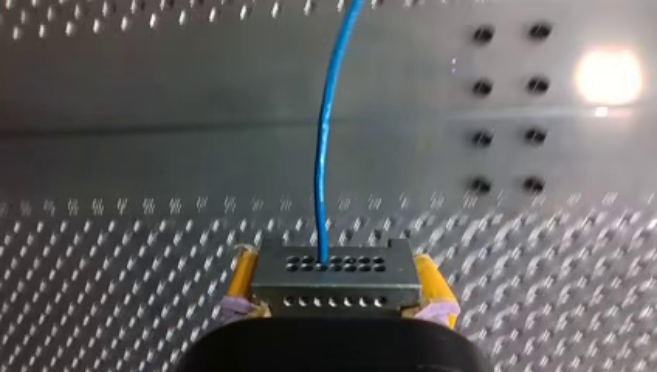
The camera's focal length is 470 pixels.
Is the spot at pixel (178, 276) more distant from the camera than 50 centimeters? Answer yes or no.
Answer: no
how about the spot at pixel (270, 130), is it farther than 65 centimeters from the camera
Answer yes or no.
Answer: no
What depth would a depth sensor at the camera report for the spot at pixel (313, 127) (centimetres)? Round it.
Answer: 30 centimeters
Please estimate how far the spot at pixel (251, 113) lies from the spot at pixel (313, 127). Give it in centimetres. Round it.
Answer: 4 centimeters
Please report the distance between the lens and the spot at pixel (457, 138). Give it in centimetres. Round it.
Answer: 28 centimeters
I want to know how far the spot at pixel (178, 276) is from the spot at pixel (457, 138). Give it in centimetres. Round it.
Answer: 22 centimeters
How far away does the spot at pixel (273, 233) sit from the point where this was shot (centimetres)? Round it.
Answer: 32 centimeters
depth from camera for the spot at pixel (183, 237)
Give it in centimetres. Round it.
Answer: 33 centimeters
